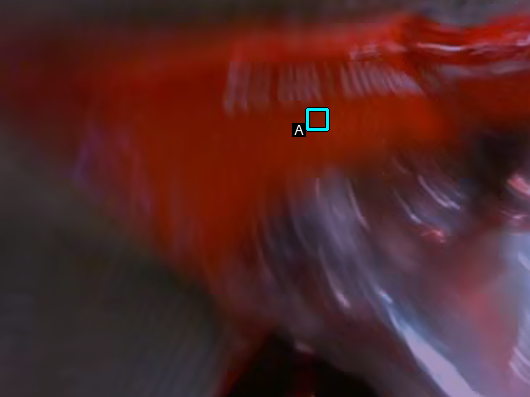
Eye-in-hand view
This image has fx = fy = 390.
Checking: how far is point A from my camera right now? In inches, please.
About 4.1 inches.
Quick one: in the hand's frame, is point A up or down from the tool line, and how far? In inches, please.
Up 1.9 inches.
